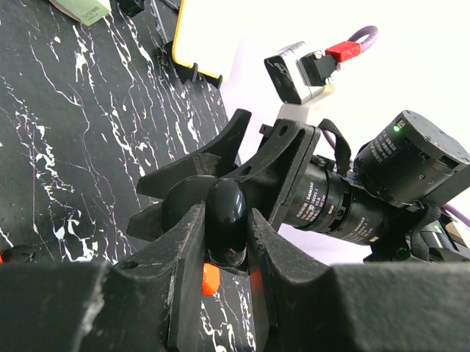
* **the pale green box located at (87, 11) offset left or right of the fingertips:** 5.4 inches to the left.
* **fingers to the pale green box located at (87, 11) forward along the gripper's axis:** 8.6 inches.
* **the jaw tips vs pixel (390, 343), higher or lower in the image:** Higher.
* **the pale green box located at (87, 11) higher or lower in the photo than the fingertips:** Higher.
